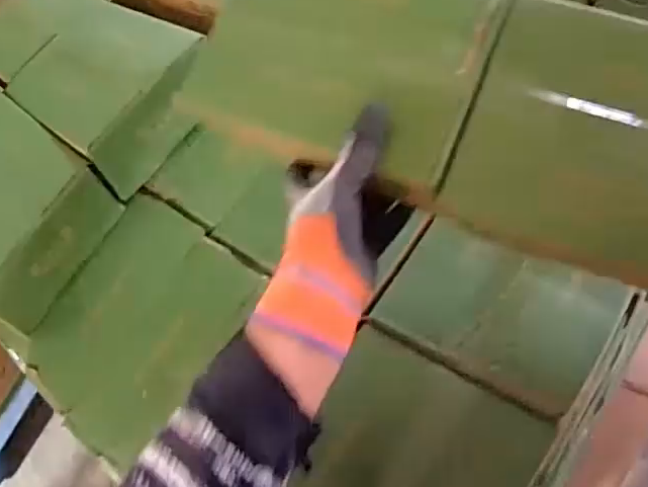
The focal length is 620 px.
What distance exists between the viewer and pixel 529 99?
42.8 cm

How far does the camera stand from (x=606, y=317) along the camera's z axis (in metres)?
0.466

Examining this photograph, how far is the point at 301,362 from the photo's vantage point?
15.68 inches

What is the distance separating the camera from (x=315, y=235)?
412mm

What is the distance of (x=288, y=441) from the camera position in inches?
15.16

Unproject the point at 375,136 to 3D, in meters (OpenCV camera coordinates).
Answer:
(0.036, -0.076, 0.438)

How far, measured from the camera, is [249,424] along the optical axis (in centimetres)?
37.7

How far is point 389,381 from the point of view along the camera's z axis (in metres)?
0.505

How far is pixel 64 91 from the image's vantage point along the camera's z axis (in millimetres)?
679

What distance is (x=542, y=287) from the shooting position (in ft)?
1.637
